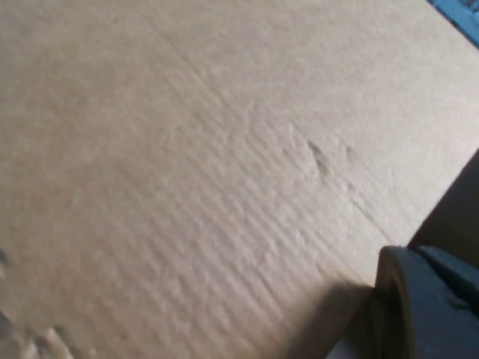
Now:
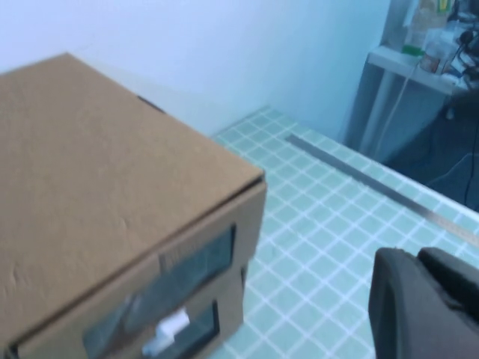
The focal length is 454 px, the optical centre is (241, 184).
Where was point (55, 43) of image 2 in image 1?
out of view
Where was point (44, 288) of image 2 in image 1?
out of view
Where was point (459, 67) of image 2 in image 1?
out of view
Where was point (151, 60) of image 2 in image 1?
out of view
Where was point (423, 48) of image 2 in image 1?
out of view
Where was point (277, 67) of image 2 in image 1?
out of view
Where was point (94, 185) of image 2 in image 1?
[187, 44]
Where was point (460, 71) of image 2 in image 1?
out of view
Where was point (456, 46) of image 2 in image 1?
out of view
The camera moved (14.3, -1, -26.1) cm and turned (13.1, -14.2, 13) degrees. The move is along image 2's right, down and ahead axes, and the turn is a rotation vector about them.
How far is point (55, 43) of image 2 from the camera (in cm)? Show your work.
In image 1: out of view, so can't triangulate
Depth ≈ 61.2 cm
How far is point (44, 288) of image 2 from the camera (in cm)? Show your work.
In image 1: out of view, so can't triangulate
Depth ≈ 32.4 cm
